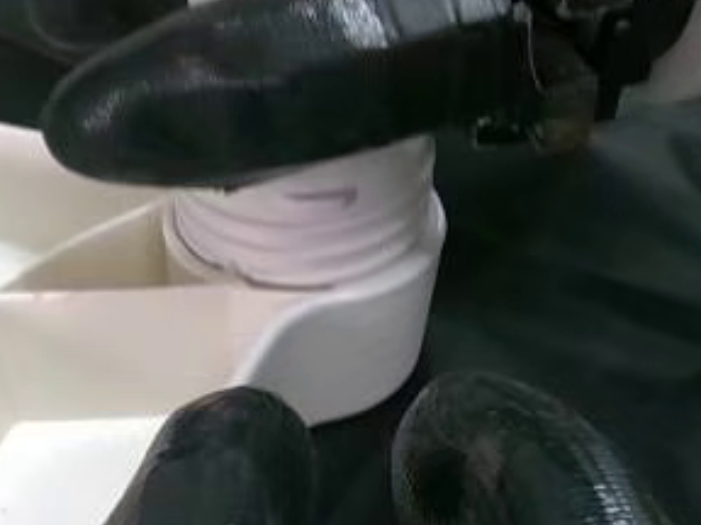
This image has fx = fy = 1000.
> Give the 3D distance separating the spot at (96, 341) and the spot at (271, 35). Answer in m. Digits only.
0.062
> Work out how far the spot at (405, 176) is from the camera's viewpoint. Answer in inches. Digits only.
6.4
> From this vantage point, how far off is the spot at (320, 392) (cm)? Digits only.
17.4
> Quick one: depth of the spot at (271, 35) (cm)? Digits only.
13.0
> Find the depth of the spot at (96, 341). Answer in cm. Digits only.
16.3
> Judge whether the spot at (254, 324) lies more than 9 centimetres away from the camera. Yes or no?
Yes
